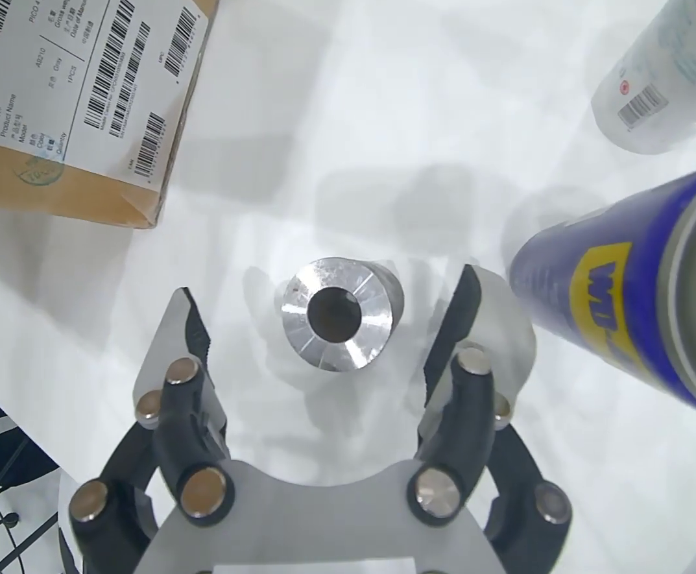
The surface at (113, 510) is how far from the camera? Use a full sentence. The distance between the camera and the surface at (113, 510) comes out to 0.065 m.
Is it more than 0.2 m from the camera to the surface at (274, 165)? no
What is the depth value of the surface at (45, 298)? Use a full sentence. Measured from the camera, the surface at (45, 298) is 0.211 m away.
what depth is the surface at (215, 299) at
Use a full sentence. In camera coordinates, the surface at (215, 299) has a depth of 0.178 m.
What's the distance from my viewpoint to the surface at (134, 360)? Use a full sentence. The distance from the camera to the surface at (134, 360) is 0.194 m.
Camera-to-surface at (78, 368) range? Use a full sentence. The z-distance from the camera to the surface at (78, 368) is 0.208 m.
